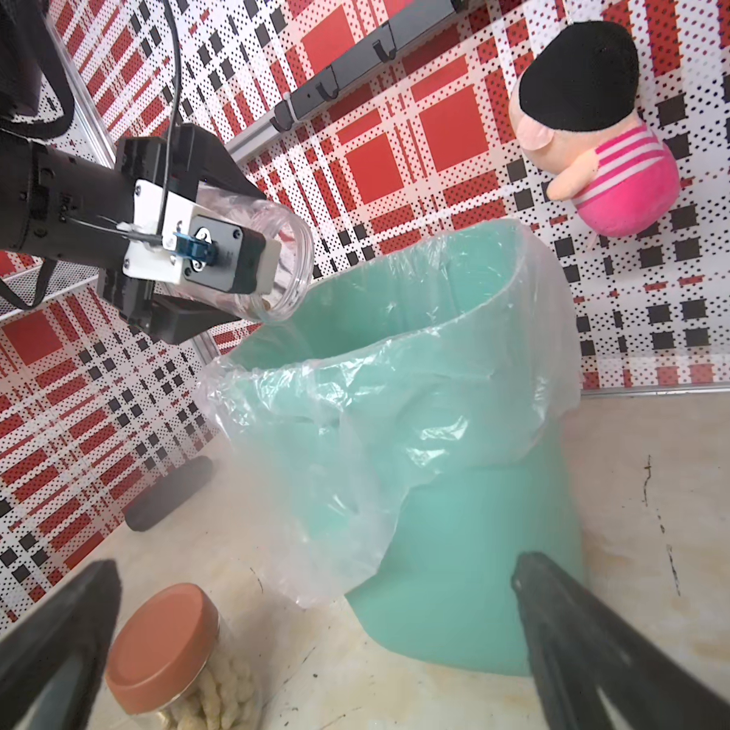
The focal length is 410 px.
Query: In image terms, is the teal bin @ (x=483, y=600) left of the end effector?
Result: Nope
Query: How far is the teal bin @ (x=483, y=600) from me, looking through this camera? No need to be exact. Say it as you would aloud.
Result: Ten inches
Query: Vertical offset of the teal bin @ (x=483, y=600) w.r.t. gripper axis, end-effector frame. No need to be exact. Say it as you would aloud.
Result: Six inches down
